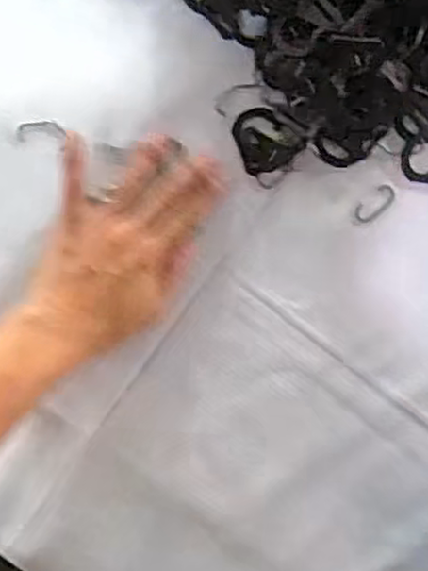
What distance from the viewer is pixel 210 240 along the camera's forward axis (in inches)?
18.37

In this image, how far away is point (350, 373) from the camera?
48.2 cm

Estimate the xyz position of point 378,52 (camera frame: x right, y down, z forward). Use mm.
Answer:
(112, -159, 463)

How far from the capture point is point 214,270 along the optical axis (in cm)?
46.9

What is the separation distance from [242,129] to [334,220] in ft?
0.293

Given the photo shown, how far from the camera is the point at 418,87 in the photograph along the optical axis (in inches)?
18.67

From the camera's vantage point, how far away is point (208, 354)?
1.545 feet

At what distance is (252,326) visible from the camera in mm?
474

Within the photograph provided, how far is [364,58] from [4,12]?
24.5 cm

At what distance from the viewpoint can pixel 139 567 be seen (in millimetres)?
463

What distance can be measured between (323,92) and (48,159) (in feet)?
0.630

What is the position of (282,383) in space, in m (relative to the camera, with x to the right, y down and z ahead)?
(0.047, 0.067, 0.476)

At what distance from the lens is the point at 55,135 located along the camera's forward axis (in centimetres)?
46.1

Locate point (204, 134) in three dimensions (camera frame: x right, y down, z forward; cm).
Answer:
(-0.7, -10.4, 47.1)

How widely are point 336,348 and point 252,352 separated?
0.059 m

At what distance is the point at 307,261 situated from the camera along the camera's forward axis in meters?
0.478

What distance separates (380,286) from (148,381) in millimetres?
174

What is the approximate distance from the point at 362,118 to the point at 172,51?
140 millimetres
